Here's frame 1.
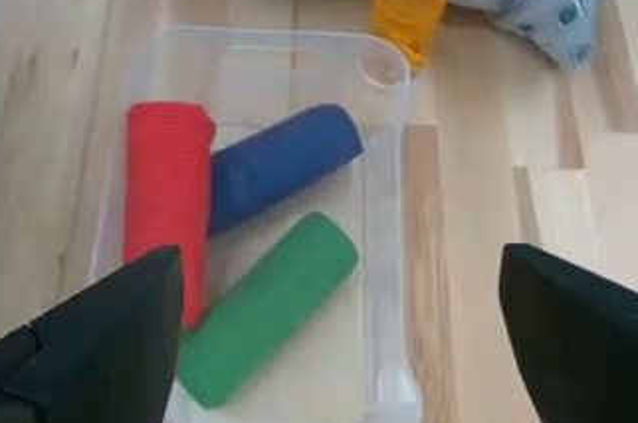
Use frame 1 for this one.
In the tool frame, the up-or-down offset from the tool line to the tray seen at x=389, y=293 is 13cm down.
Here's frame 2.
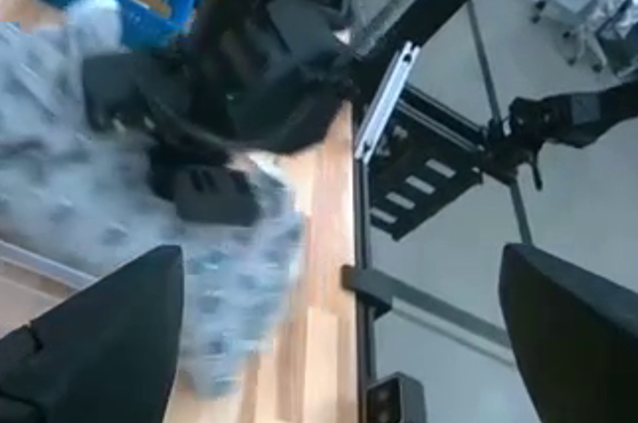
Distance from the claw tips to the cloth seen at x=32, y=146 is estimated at 35cm.
